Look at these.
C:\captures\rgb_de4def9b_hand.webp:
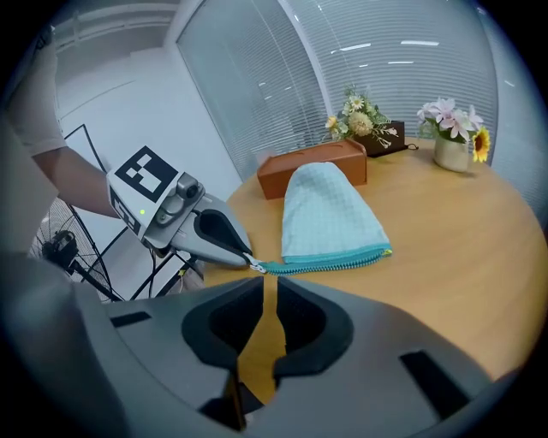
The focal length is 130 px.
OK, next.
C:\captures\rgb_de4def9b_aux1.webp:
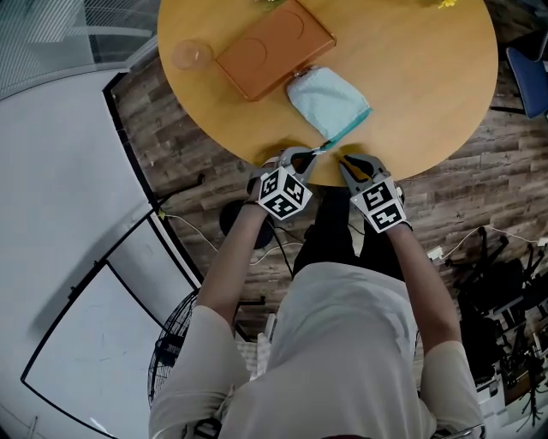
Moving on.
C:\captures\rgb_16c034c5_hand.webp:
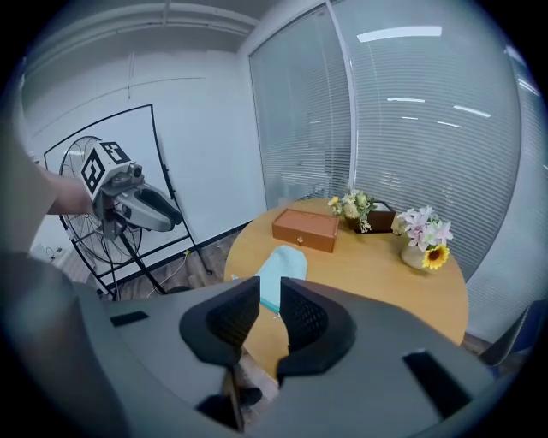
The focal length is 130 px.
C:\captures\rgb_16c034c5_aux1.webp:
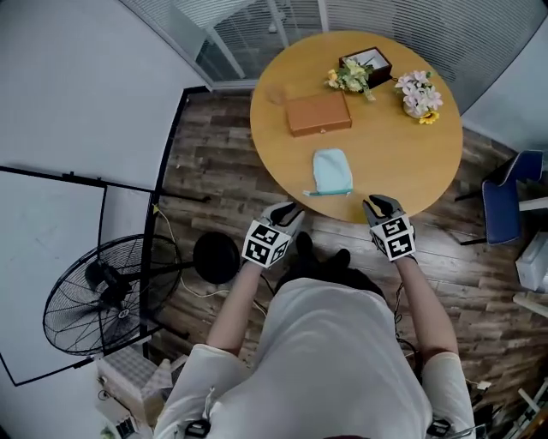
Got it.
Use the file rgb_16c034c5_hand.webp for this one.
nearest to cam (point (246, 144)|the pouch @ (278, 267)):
the pouch @ (278, 267)
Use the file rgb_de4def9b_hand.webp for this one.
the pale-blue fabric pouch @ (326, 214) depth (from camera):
0.185 m
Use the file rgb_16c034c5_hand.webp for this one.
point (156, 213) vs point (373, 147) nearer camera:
point (156, 213)
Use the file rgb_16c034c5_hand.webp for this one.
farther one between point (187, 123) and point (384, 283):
point (187, 123)
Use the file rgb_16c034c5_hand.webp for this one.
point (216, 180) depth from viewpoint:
1.549 m
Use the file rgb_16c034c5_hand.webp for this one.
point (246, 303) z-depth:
0.084 m
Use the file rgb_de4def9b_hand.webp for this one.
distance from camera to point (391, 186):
0.214 m
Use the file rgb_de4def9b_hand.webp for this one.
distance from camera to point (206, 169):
1.410 m
